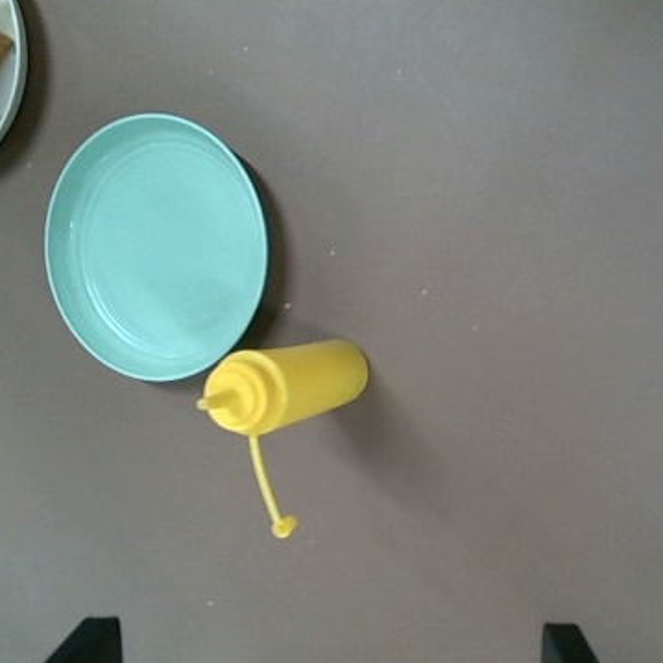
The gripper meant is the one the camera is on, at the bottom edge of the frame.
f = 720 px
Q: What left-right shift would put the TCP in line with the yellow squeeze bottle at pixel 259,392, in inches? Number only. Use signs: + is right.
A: -2.1
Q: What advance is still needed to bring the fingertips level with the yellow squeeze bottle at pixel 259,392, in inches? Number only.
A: 8.8
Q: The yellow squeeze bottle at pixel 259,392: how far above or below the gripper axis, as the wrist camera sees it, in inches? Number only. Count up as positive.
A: +1.0
